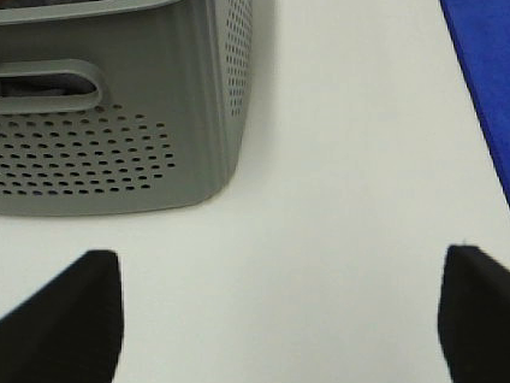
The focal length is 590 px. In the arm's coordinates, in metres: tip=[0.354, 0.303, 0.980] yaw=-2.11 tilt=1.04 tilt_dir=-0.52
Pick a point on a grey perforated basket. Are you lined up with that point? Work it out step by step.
Grey perforated basket: pixel (146, 142)
Where the gripper would land if it went straight down: below the image
Offset right in the image ≈ -0.083 m
Offset up in the image ≈ 0.175 m
Image right, in the arm's axes = (cos(yaw), sin(yaw)) = (cos(-2.11), sin(-2.11)) = (-0.513, -0.858)
Image up, in the arm's axes = (-sin(yaw), cos(yaw)) = (0.858, -0.513)
Move = offset right × image right + offset up × image up = -0.083 × (-0.513, -0.858) + 0.175 × (0.858, -0.513) = (0.193, -0.019) m
Goal = tip + move = (0.354, 0.303) + (0.193, -0.019) = (0.547, 0.284) m
Length of the move = √(0.193² + (-0.019)²) = 0.194 m
Lined up (within 0.02 m)? 0.194 ≥ 0.02, so no
